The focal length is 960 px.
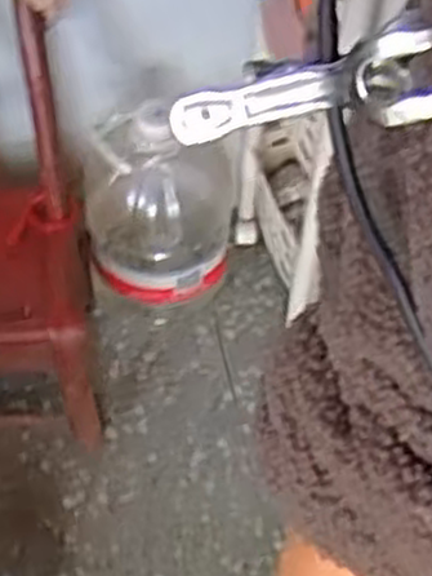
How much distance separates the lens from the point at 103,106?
4.687 feet

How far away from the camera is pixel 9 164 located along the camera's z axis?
1.410 meters

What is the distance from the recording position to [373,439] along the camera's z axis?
0.331 m

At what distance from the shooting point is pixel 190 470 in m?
1.452

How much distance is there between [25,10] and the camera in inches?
45.54

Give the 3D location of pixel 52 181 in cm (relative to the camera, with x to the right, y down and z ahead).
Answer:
(-21.5, -13.9, 124.4)

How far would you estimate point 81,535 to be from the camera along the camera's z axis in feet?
4.526

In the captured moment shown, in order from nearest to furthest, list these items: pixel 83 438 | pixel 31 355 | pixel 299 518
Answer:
pixel 299 518, pixel 31 355, pixel 83 438

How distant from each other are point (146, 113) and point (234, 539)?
0.609 m

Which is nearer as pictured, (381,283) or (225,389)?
(381,283)

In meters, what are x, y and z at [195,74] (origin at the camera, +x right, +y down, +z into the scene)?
(-0.031, -0.326, 1.458)

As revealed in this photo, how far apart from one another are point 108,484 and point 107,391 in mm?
149

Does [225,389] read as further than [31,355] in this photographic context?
Yes

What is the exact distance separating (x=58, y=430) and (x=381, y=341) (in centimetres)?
118.6

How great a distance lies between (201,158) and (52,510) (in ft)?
1.826

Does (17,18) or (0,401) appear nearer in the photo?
(17,18)

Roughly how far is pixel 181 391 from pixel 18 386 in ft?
0.837

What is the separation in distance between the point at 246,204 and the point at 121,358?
0.343 meters

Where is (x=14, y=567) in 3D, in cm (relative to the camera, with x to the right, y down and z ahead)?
(-27.7, 38.3, 133.4)

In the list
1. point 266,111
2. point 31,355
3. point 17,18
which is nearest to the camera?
point 266,111

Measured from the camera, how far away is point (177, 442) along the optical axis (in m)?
1.472

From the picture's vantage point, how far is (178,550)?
1379 mm

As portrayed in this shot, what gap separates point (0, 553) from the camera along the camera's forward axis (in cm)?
135.2
